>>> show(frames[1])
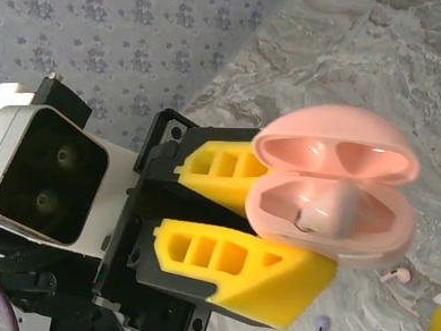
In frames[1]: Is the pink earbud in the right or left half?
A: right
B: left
A
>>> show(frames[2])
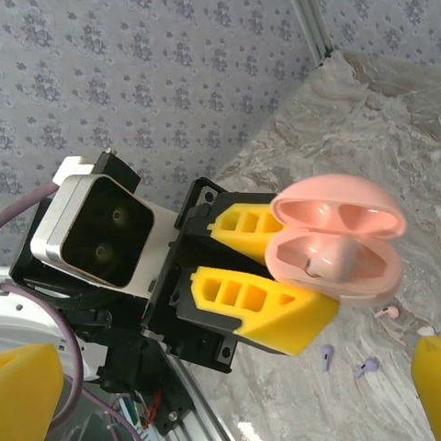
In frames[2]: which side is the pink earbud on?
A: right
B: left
A
